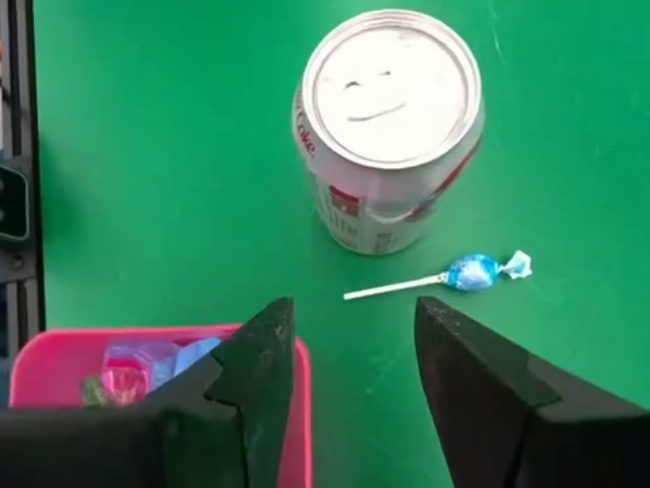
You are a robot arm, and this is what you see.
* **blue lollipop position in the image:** column 473, row 273
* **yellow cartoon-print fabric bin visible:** false
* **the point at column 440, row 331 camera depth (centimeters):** 9.0
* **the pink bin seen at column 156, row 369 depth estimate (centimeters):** 21.6
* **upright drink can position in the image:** column 389, row 129
